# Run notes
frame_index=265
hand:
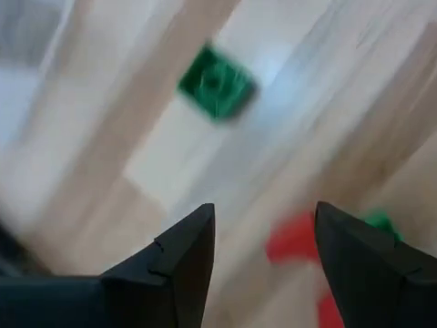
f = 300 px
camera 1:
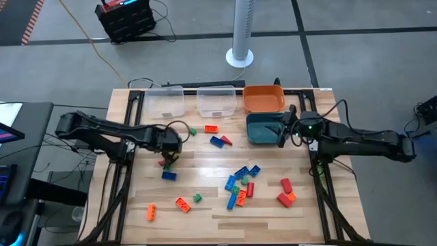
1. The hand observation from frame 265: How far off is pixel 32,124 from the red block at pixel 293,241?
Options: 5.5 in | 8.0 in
8.0 in
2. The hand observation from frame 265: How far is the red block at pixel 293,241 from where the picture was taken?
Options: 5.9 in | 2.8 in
5.9 in
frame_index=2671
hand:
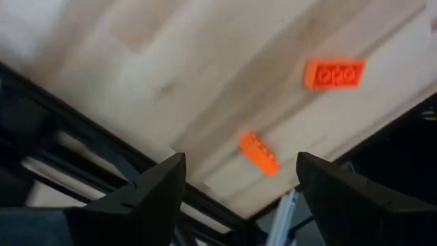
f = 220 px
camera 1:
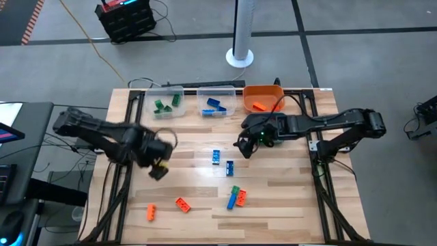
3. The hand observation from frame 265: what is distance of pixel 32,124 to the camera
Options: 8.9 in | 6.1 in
8.9 in
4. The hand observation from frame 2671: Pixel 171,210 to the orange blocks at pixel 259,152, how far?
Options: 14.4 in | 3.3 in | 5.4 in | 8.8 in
8.8 in
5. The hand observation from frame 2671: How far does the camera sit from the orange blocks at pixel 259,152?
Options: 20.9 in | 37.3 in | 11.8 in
11.8 in
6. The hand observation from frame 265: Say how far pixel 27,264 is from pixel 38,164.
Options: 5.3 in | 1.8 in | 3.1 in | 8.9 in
3.1 in
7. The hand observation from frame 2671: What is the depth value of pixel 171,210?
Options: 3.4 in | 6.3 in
3.4 in
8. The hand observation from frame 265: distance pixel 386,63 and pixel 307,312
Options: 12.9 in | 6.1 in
6.1 in
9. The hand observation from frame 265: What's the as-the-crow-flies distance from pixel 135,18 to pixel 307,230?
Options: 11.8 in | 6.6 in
6.6 in
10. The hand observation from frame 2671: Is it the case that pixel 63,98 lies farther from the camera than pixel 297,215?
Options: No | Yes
No
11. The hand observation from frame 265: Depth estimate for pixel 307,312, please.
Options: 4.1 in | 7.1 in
7.1 in
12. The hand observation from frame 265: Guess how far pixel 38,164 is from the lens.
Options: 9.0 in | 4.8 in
9.0 in
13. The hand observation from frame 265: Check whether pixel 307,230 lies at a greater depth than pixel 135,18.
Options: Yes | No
No
